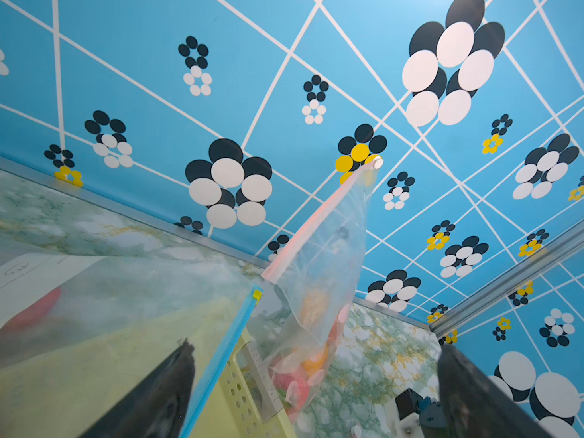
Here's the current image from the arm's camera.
Input: What forward distance along the approach axis separates the fingertips from the blue-zipper bag seen at <82, 314>?
Output: 17.7 cm
Input: need to line the fingers up with the blue-zipper bag seen at <82, 314>, which way, left or right?
Output: Left
